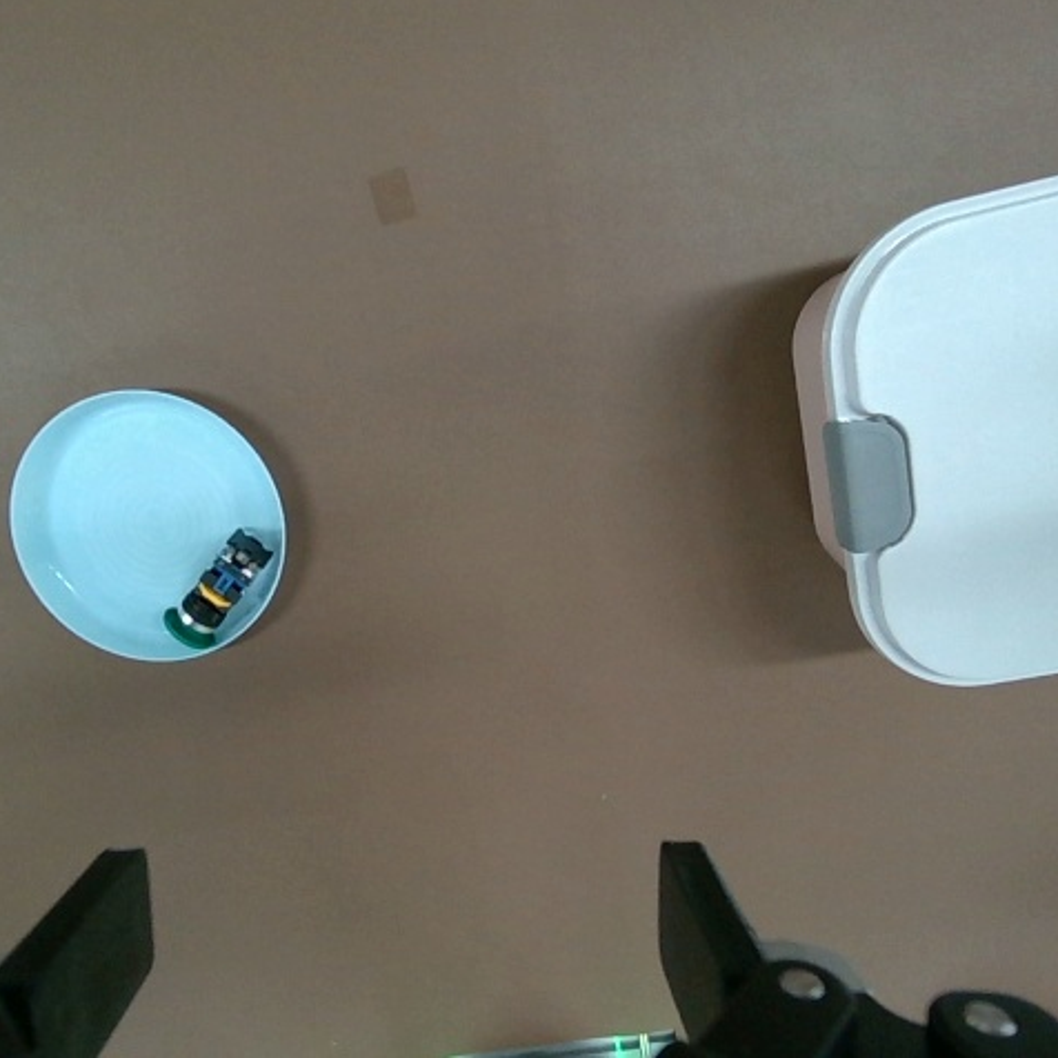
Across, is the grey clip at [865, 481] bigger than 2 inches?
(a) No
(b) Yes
(a)
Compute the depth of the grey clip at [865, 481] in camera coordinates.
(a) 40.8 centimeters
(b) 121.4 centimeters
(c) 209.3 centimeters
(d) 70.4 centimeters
(a)
